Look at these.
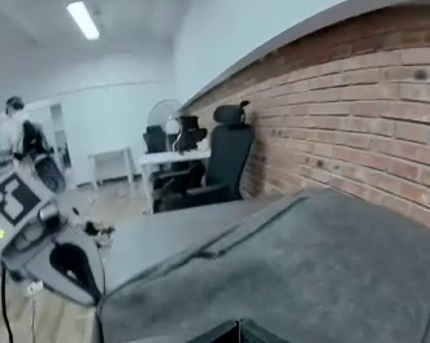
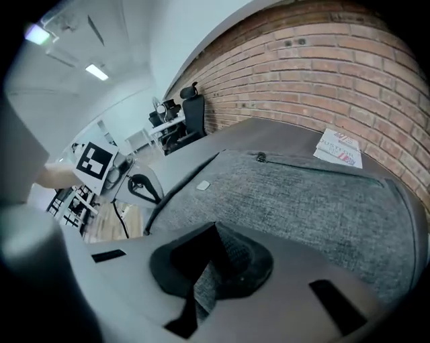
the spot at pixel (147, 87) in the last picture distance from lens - 8 ft
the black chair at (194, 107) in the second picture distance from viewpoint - 4 ft
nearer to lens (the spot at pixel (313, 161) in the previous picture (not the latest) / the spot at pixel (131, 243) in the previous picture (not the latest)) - The spot at pixel (131, 243) in the previous picture (not the latest)
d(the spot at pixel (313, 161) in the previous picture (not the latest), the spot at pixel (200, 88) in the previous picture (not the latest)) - 5 ft
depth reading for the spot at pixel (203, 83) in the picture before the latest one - 7 ft
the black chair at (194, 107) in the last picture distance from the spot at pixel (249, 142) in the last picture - 3 ft
